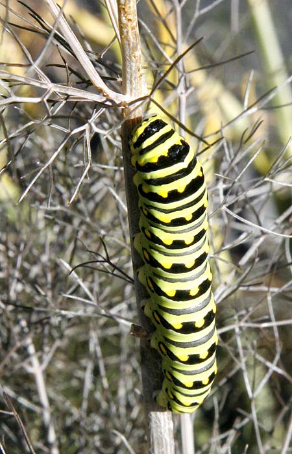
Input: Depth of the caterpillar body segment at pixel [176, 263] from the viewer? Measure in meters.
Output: Around 0.121 meters.
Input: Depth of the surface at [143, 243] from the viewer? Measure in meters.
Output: Around 0.121 meters.
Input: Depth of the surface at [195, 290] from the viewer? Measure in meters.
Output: Around 0.124 meters.
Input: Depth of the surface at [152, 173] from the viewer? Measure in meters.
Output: Around 0.113 meters.
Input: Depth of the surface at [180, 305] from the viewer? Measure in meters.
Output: Around 0.124 meters.
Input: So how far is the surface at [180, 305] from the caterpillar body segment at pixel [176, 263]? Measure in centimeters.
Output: Around 0.8 centimeters.
